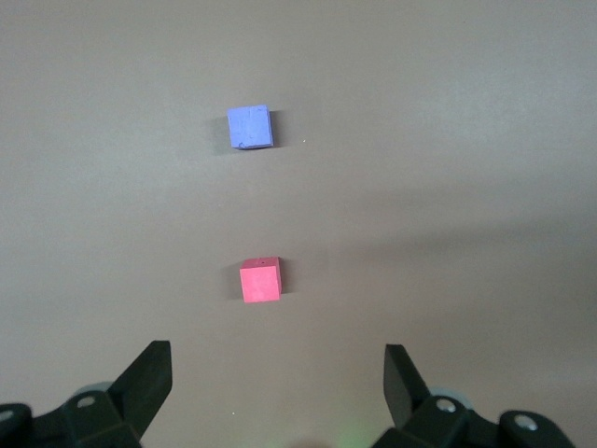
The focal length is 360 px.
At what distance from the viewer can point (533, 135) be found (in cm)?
61.4

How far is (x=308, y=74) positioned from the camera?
0.59 m

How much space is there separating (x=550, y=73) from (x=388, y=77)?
0.27 metres

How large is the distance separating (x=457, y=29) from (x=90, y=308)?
80.1cm

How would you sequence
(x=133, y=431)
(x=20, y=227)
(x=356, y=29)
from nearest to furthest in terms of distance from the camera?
(x=133, y=431)
(x=356, y=29)
(x=20, y=227)

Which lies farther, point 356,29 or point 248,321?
point 248,321

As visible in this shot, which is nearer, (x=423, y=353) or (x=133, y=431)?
(x=133, y=431)

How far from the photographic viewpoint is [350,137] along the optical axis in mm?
612

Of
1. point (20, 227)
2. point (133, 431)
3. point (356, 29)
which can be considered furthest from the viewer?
point (20, 227)

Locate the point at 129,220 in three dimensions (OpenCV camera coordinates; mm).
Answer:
(-303, -13, 633)

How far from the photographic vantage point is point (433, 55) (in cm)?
59.1

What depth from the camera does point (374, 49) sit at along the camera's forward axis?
588 millimetres

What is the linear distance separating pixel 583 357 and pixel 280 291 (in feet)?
1.95

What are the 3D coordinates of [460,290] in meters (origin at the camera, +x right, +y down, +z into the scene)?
(0.291, 0.115, 0.659)

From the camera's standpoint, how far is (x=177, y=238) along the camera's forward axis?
0.64 m

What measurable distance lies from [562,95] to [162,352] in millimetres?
727

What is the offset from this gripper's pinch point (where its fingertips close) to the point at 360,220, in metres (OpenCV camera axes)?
(0.114, -0.075, 0.472)

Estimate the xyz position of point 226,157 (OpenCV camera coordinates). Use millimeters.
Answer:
(-128, -120, 616)

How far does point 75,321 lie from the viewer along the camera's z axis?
66.3 cm

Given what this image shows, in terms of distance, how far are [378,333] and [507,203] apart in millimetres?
328

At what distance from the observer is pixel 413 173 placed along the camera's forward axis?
623 mm

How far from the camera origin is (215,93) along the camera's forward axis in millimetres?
598

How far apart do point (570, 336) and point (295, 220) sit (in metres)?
0.56

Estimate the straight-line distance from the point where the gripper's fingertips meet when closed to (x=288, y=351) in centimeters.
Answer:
53.9

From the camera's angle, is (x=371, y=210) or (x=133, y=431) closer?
(x=133, y=431)

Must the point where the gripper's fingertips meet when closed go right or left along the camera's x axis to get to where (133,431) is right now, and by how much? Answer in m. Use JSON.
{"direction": "left", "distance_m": 0.030}

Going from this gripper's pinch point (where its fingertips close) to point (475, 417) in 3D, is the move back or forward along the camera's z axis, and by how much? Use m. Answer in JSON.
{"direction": "back", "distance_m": 0.058}
